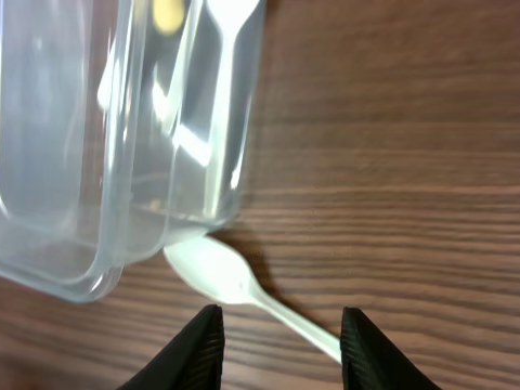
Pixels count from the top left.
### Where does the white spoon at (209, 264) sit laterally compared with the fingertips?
4.1 centimetres to the left, roughly.

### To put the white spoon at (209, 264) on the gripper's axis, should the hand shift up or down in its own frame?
It's down in the gripper's frame.

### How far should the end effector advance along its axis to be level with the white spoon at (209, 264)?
9.3 centimetres.

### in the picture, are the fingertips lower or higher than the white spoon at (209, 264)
The fingertips are lower in the picture.

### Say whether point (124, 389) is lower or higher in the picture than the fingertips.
In the picture, point (124, 389) appears lower than the fingertips.

